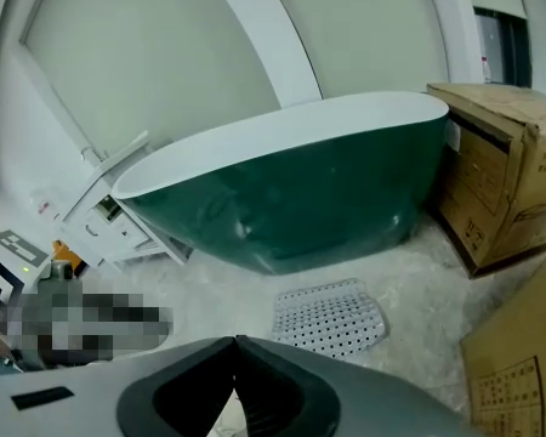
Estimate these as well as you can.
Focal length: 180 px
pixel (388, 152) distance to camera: 40.7 centimetres
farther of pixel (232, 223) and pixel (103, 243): pixel (103, 243)
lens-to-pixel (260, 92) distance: 95.4 centimetres
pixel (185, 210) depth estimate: 47.3 centimetres
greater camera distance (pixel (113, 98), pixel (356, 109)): pixel (113, 98)
